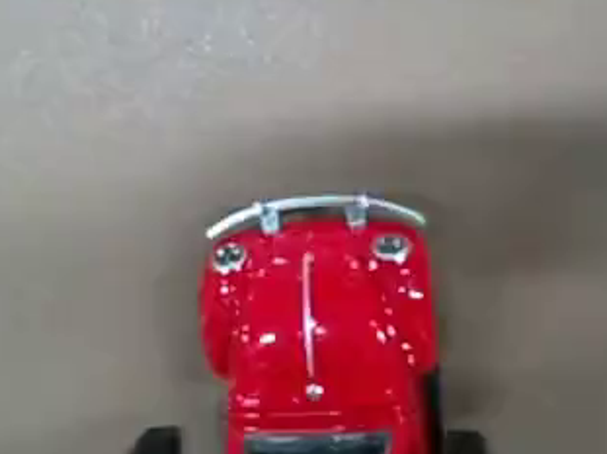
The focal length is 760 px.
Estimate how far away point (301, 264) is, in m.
0.137
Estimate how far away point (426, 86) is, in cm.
14.7
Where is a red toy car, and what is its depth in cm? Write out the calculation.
Location: (317, 285)
Opposite edges: (230, 443), (440, 429)
Apparent size = √((440 - 230)² + (443 - 429)²) = 210 px
Real size ≈ 3.9 cm
Distance from the camera = focal length × real size / apparent size = 760 × 3.9 / 210 = 14.1 cm
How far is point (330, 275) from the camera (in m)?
0.135
